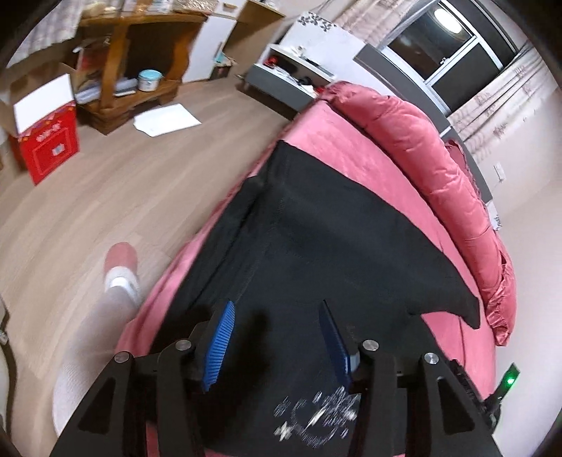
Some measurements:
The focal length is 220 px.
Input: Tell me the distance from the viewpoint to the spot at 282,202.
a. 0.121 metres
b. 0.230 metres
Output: b.
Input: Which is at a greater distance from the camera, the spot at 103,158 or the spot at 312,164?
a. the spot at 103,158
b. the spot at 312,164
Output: a.
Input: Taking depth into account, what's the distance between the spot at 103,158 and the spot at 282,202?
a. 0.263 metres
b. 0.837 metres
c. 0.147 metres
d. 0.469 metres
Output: b.
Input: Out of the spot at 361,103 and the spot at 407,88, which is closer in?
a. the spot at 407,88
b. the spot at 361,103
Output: b.
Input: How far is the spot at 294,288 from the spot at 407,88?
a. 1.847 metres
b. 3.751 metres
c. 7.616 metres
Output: a.
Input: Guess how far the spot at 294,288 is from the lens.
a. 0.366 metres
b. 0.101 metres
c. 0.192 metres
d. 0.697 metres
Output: c.
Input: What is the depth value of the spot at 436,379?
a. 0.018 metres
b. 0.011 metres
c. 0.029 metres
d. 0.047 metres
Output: d.
